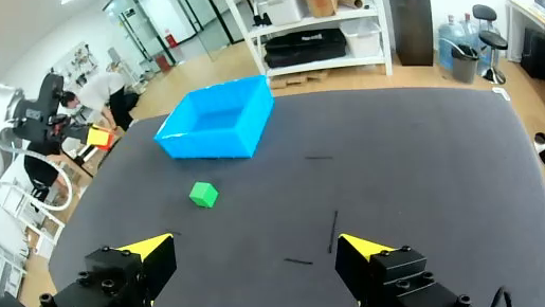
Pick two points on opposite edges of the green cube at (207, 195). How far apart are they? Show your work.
True size ~ 4.6 cm
Opposite edges: (191, 188), (216, 200)
Size in pixels = sqrt((216 - 191)**2 + (200 - 188)**2) = 28 px
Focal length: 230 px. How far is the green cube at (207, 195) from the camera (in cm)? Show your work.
Distance from the camera = focal length * true size / size in pixels = 230 * 4.6 / 28 = 37.8 cm
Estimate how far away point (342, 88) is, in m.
1.60
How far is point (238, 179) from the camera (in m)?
0.38
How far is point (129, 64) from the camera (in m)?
3.86
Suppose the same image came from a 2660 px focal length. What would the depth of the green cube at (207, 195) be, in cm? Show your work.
Distance from the camera = focal length * true size / size in pixels = 2660 * 4.6 / 28 = 437.0 cm
